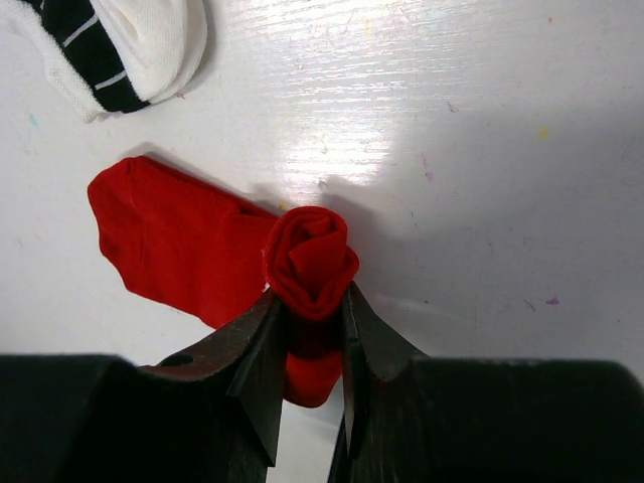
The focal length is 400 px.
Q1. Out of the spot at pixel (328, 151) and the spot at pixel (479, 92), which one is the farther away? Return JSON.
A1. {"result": "spot at pixel (328, 151)"}

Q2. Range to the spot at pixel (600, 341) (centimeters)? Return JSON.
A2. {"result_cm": 12.2}

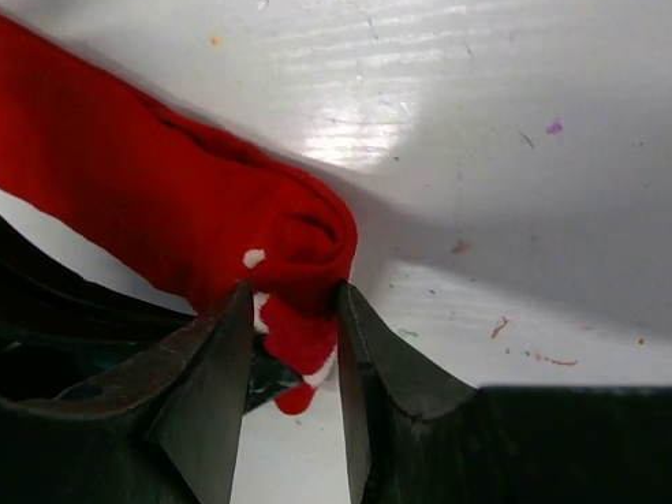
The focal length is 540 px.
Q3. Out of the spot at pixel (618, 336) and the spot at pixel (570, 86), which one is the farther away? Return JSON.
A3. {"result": "spot at pixel (618, 336)"}

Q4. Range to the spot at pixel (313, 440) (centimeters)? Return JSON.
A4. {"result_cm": 23.0}

